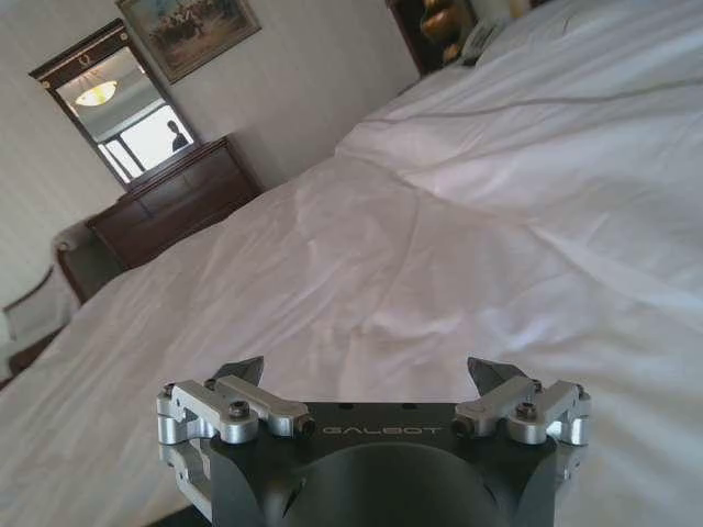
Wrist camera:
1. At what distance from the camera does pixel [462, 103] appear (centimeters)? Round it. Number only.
80
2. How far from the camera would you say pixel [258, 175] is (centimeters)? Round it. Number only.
355
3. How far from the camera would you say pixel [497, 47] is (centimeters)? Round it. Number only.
147
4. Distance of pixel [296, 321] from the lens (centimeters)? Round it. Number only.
61
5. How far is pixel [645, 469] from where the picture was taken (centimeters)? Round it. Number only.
24
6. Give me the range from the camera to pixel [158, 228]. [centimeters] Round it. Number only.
306
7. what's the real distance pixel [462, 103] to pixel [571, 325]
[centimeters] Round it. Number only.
57
